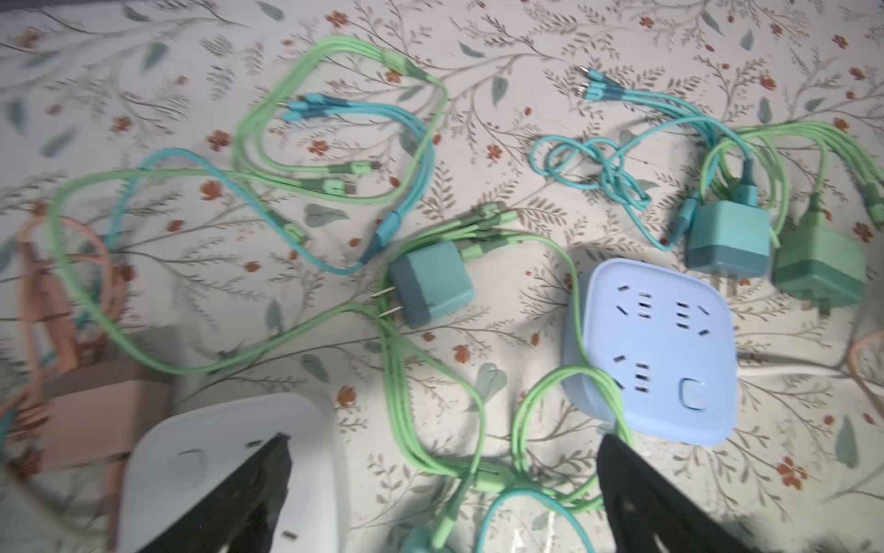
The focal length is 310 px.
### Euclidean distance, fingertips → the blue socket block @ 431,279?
11.2 cm

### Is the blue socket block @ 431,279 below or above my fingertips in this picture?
above

